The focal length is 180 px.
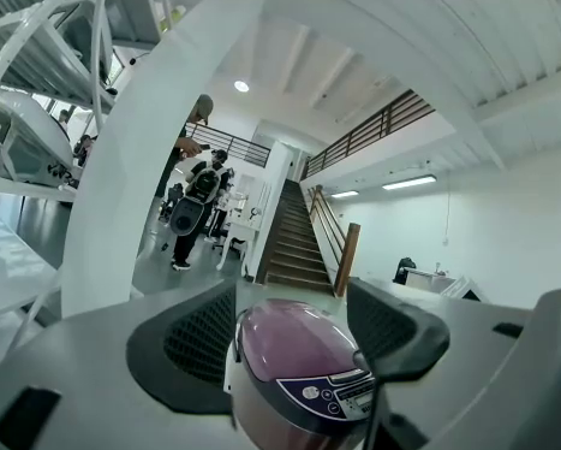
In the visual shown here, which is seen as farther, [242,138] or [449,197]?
[242,138]

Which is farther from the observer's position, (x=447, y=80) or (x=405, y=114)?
(x=405, y=114)

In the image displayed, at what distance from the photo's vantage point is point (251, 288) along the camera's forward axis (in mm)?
2414

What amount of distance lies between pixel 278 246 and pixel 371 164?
93.47 inches

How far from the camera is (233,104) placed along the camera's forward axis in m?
5.687

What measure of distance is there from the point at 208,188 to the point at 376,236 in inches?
147.68

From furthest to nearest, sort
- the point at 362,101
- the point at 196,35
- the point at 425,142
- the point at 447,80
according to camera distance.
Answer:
the point at 362,101 > the point at 425,142 > the point at 447,80 > the point at 196,35

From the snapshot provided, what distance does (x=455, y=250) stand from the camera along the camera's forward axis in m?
2.155

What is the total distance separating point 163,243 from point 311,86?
664.6cm

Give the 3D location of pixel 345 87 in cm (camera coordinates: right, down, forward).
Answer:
(214.0, -452.5, 470.8)

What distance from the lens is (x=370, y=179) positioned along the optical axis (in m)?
4.065

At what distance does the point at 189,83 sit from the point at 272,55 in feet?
20.173

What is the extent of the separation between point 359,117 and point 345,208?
3.462m

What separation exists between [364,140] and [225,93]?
17.686 ft

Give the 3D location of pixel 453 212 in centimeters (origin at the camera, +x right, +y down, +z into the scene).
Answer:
(287.0, -9.6, 228.9)

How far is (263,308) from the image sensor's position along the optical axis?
0.396 m

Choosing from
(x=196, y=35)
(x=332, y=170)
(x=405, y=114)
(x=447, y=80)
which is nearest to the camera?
(x=196, y=35)

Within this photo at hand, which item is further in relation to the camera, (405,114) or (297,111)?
(297,111)

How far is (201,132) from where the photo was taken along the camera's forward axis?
5.731 m

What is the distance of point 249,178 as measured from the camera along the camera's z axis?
626.7 cm

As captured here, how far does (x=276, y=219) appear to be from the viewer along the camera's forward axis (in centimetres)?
269.8

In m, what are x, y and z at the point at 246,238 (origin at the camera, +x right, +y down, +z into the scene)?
(-0.530, 0.224, 2.875)

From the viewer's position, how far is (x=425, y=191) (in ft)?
9.468
